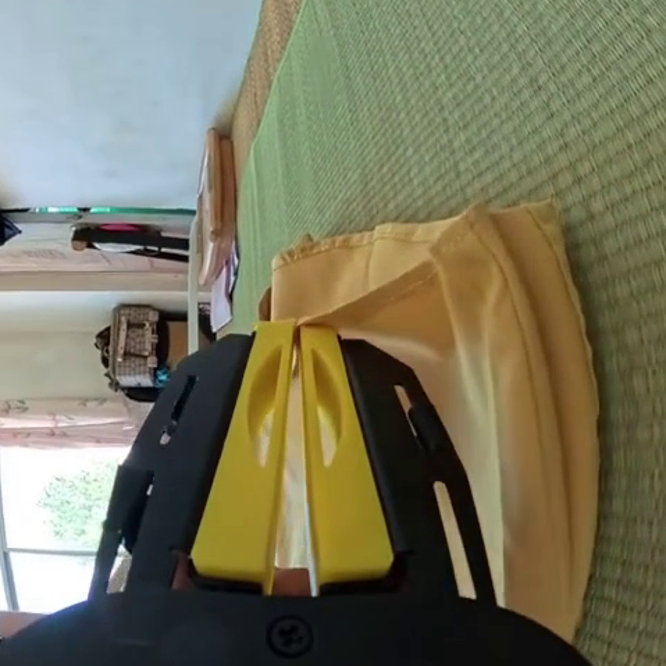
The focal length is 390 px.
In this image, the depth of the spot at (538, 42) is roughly 12.5 centimetres.
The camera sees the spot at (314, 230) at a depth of 38.9 centimetres.
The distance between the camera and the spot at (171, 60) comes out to 69.2 centimetres.
